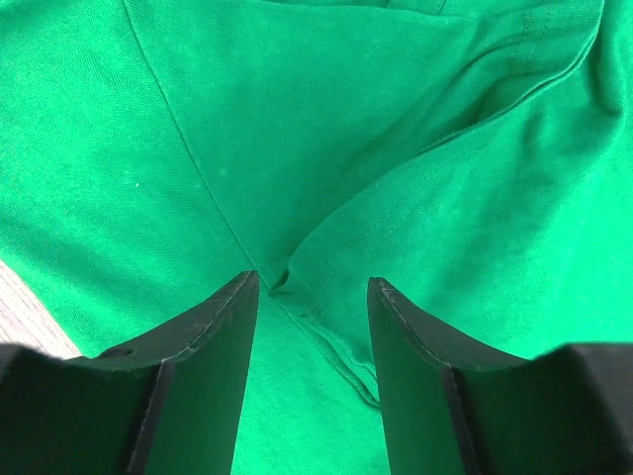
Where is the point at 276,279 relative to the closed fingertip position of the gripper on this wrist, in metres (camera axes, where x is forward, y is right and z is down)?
(0.017, -0.015, 0.000)

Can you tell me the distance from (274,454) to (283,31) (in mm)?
195

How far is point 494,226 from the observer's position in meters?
0.167

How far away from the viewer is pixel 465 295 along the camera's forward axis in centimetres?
17.4

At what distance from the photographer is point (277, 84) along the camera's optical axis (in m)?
0.143

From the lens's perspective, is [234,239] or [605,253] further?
[605,253]

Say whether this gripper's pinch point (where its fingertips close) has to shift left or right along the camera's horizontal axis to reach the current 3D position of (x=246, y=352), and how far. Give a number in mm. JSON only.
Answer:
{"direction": "left", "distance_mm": 20}

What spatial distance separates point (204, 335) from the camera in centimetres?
8.4

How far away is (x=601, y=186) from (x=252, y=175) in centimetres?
15.8

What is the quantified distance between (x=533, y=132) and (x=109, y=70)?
164 mm

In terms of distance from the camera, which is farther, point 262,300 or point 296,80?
point 262,300

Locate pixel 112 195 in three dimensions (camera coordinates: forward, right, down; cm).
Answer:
(14.8, -7.9, -1.6)

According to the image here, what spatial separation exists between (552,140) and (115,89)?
17.0 cm

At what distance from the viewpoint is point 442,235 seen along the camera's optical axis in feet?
0.555

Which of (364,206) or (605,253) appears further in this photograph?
(605,253)

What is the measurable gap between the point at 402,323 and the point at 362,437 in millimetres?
137

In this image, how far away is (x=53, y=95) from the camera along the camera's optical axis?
0.134m

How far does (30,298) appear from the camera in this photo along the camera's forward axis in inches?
6.19

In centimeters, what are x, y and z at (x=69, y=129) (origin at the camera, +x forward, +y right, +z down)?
(13.8, -8.9, -3.9)

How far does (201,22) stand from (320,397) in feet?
0.553

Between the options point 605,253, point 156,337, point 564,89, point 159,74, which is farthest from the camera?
point 605,253

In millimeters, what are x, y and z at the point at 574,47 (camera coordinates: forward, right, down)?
(135, 90, -66)

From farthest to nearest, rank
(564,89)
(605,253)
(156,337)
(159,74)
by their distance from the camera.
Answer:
1. (605,253)
2. (564,89)
3. (159,74)
4. (156,337)

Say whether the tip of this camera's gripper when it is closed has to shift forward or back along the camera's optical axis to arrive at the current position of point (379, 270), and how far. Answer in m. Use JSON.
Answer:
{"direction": "forward", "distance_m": 0.020}

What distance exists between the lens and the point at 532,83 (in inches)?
5.47

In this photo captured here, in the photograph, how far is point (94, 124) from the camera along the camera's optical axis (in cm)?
13.8

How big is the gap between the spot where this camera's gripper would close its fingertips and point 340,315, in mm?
33
